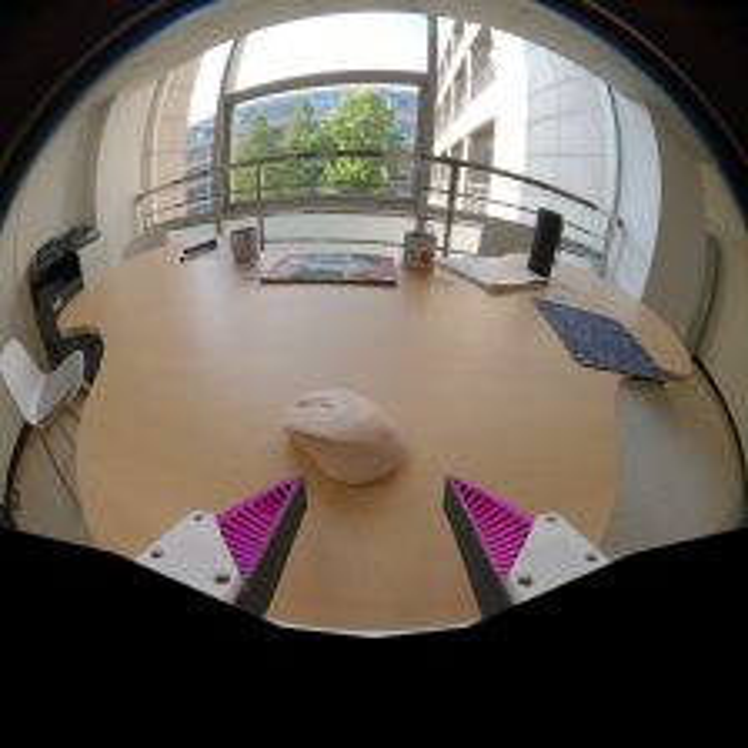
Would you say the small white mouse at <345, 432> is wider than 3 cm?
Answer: Yes.
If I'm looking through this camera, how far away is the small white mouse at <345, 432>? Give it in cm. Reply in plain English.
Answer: The small white mouse at <345, 432> is at a depth of 21.5 cm.
